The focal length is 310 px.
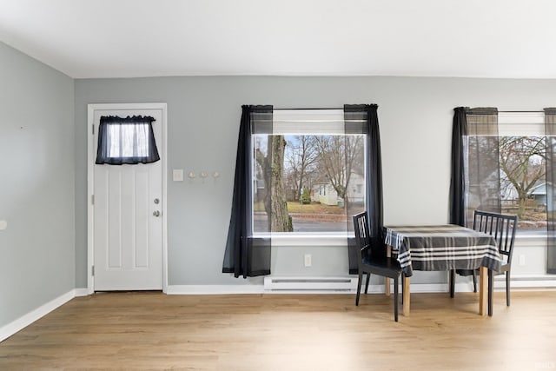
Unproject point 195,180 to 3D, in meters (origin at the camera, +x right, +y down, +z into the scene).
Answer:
(-0.91, -0.06, 3.43)

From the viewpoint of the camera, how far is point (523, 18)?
2266mm

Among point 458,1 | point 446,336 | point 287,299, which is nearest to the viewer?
point 458,1

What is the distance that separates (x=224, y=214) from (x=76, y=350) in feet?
5.58

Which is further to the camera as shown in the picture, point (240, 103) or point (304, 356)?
point (240, 103)

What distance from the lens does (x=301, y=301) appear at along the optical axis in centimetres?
322

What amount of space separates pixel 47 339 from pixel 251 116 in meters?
2.65

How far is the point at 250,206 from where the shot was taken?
3.37 metres

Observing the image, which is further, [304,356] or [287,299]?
[287,299]

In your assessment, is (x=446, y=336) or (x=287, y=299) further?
(x=287, y=299)

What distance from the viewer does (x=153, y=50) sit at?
280cm

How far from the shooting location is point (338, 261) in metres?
3.44

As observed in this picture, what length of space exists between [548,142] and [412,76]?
66.2 inches

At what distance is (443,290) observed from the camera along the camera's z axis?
343cm

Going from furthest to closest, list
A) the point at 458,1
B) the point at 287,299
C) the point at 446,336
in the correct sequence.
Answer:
the point at 287,299 > the point at 446,336 > the point at 458,1

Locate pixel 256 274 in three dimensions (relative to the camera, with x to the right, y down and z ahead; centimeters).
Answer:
(-23, 95, 335)

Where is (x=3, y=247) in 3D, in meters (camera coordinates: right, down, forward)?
(-2.22, 0.50, 2.53)

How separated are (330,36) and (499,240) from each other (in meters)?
2.60

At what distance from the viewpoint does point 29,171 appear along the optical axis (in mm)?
2822

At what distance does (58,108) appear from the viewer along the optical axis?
3191 mm

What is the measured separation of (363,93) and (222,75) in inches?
61.1

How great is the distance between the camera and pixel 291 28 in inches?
94.4

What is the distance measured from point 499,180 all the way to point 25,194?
4.67 metres
